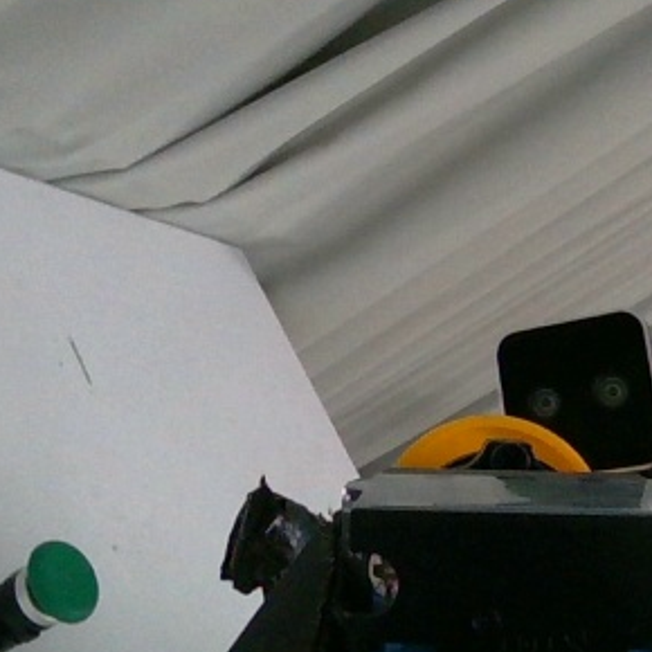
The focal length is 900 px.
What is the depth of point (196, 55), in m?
0.614
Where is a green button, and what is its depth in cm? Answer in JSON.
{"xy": [61, 574], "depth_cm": 39.1}
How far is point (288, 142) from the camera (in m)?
0.792
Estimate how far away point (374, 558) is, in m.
0.081
